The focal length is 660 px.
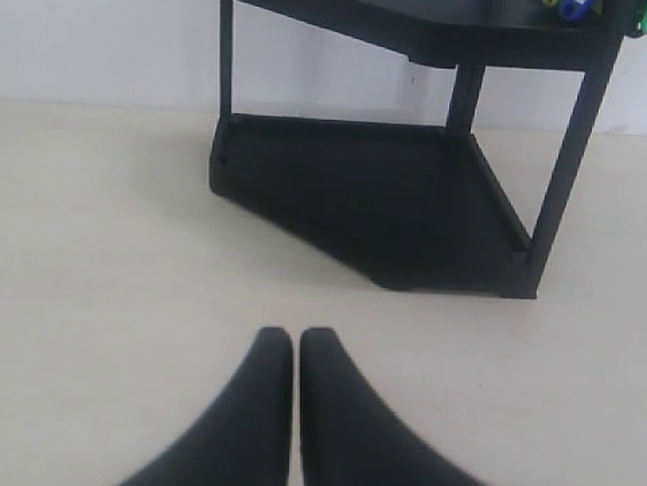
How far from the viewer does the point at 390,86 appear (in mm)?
662

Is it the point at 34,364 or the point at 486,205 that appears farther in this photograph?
the point at 486,205

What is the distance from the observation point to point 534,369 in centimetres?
40.1

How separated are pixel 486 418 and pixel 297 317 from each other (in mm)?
134

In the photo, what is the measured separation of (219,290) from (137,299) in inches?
2.08

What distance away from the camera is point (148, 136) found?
62.1 centimetres

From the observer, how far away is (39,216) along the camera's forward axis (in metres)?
0.496

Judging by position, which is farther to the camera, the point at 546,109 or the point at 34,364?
the point at 546,109

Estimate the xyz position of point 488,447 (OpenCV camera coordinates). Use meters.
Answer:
(0.085, 0.105, 0.347)

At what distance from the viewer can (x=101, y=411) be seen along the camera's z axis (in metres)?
0.349

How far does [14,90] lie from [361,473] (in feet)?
2.263

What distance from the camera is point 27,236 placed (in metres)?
0.473

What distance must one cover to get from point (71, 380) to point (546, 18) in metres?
0.341

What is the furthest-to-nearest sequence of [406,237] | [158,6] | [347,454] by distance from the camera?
1. [158,6]
2. [406,237]
3. [347,454]

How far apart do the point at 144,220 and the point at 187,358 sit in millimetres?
155

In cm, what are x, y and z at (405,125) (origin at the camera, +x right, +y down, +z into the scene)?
(8.1, -11.6, 65.7)

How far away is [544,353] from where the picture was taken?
1.356ft

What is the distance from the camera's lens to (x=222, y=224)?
0.507 m

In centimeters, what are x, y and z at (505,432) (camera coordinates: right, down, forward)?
(9.6, 10.0, 35.8)

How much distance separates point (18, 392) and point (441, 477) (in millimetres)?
337

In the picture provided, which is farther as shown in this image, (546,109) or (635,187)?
(546,109)

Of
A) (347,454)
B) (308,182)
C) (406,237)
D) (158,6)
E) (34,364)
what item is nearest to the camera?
(347,454)

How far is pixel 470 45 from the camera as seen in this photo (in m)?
0.361
